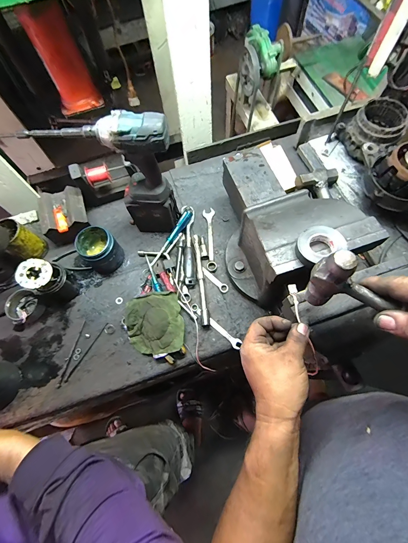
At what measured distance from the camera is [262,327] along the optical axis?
36.7 cm

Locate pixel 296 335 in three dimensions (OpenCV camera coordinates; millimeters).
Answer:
(126, 86, 350)

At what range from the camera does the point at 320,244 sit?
419mm

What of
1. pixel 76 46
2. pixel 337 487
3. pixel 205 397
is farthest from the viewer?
pixel 205 397

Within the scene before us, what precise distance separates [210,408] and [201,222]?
0.95 metres

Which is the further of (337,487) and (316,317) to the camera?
(316,317)

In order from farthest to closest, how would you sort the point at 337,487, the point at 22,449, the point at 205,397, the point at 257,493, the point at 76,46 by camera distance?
the point at 205,397 → the point at 76,46 → the point at 22,449 → the point at 257,493 → the point at 337,487

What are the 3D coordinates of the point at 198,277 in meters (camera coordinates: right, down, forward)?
(-0.014, 0.015, 0.678)

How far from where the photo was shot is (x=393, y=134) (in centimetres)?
66.0

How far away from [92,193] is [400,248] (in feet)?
2.80

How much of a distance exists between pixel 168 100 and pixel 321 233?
0.95m

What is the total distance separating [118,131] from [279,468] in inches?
21.63

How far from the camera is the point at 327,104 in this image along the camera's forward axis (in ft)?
3.34

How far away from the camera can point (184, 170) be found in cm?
82.7

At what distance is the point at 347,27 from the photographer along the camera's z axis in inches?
47.07

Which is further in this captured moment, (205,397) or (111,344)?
(205,397)

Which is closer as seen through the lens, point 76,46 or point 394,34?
point 394,34

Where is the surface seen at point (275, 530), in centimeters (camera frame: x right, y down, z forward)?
(7.9, 28.6, 28.5)

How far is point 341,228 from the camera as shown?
0.42m

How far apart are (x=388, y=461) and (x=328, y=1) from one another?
1825mm

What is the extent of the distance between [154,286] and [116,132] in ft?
1.17

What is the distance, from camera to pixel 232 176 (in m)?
0.63

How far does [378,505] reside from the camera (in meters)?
0.22
